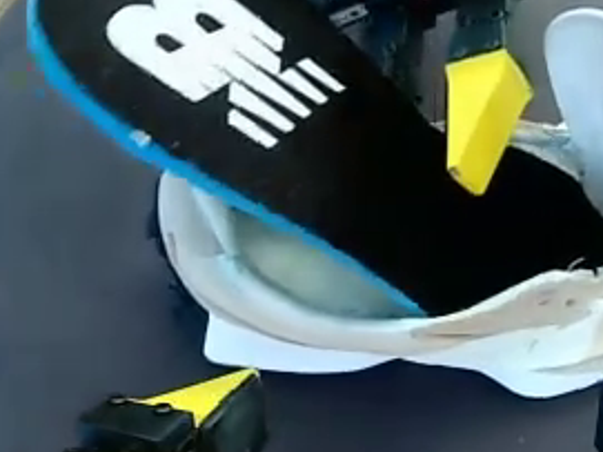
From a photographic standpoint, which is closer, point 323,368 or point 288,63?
point 288,63

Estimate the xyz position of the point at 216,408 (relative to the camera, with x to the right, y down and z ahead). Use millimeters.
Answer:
(-20, 38, 93)

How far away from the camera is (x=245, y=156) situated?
9.4 cm

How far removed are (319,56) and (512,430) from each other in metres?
0.192

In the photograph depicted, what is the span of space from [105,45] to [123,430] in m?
0.067

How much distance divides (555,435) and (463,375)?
59 millimetres

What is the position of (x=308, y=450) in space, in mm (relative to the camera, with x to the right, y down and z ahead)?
(-2, 101, 196)

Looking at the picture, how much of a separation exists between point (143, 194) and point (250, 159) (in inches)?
6.82

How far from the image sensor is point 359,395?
207 millimetres

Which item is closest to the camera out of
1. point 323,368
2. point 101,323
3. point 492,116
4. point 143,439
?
point 143,439

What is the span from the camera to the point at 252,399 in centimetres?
11.1

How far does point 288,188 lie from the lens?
9.9 centimetres

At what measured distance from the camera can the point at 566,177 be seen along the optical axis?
151 millimetres

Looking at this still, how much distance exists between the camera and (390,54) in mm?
170

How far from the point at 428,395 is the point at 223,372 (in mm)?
96

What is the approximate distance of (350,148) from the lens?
0.368 feet

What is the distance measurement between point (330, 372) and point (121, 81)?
168mm

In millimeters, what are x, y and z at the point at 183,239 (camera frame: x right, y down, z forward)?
(-37, 4, 144)

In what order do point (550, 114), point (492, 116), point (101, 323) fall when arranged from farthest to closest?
point (550, 114) > point (101, 323) > point (492, 116)

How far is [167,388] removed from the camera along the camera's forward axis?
208 millimetres

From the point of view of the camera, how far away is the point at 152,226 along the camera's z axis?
0.241 meters

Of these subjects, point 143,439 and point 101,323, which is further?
point 101,323

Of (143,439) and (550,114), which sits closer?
(143,439)
